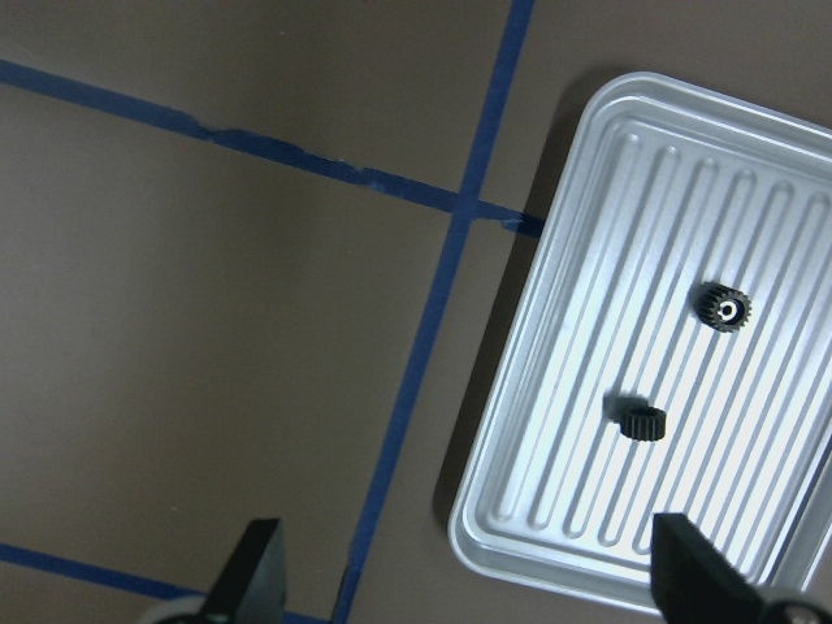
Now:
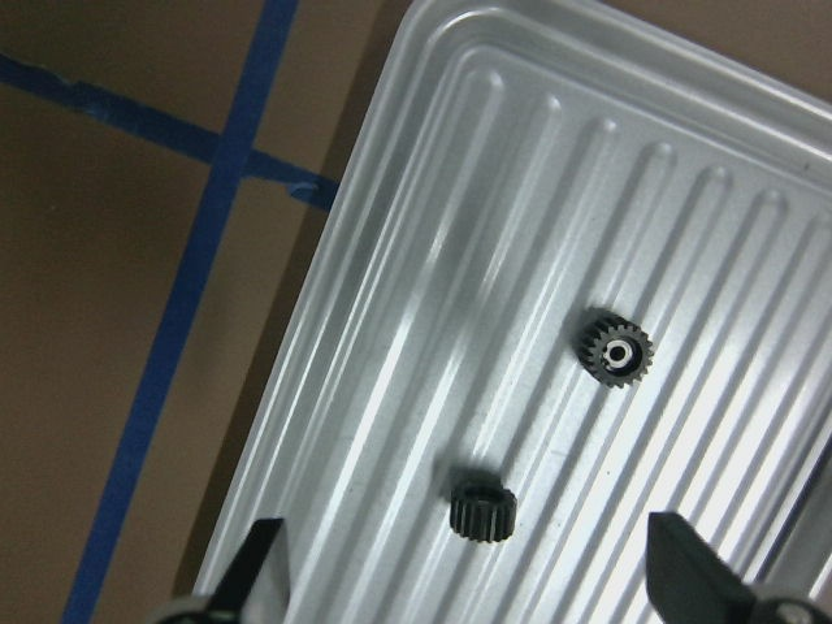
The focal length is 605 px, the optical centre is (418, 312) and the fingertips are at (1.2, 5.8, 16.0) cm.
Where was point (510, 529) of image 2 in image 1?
[663, 432]
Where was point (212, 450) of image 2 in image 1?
[458, 402]
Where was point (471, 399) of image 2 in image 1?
[628, 351]
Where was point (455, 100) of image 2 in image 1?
[610, 155]
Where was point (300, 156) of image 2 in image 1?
[510, 202]
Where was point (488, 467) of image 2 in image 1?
[642, 395]
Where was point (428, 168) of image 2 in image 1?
[594, 200]
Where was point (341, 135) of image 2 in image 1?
[537, 186]
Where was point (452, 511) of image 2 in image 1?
[622, 424]
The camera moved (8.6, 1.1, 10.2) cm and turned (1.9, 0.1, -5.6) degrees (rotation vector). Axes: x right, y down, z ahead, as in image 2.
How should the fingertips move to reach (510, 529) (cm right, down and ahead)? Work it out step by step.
Match in image 1: (663, 432)
Lens distortion: small
With the camera's turn undone = (663, 432) rotated by (-1.9, -0.1, 5.6) degrees = (650, 476)
Shift in x = 650 - 510 = 140 px
Pixels from centre = 650 - 418 = 232 px
Depth = (focal length * move right - pixels from centre * move ahead) / shift = (605 * 8.6 - 232 * 10.2) / 140 = (5203 - 2366.4) / 140 = 2836.6 / 140 = 20.3 cm
Right of the camera = (x - centre x) * depth / focal length = (510 - 418) * 20.3 / 605 = 3.1 cm
Down from the camera = (y - centre y) * depth / focal length = (529 - 312) * 20.3 / 605 = 7.3 cm
From the fingertips = (right, down, depth) - fingertips = (3.1, 7.3, 20.3) - (1.2, 5.8, 16.0) = (1.9, 1.5, 4.3) cm
Is that point where the fingertips would close? no
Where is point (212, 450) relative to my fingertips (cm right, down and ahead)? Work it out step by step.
Match in image 1: (458, 402)
Lens distortion: small
With the camera's turn undone = (458, 402) rotated by (-1.9, -0.1, 5.6) degrees = (447, 426)
Shift in x = 447 - 212 = 235 px
Pixels from centre = 447 - 418 = 29 px
Depth = (focal length * move right - pixels from centre * move ahead) / shift = (605 * 8.6 - 29 * 10.2) / 235 = (5203 - 295.8) / 235 = 4907.2 / 235 = 20.9 cm
Right of the camera = (x - centre x) * depth / focal length = (212 - 418) * 20.9 / 605 = -7.1 cm
Down from the camera = (y - centre y) * depth / focal length = (450 - 312) * 20.9 / 605 = 4.8 cm
From the fingertips = (right, down, depth) - fingertips = (-7.1, 4.8, 20.9) - (1.2, 5.8, 16.0) = (-8.3, -1.0, 4.9) cm
Is that point where the fingertips would close? no
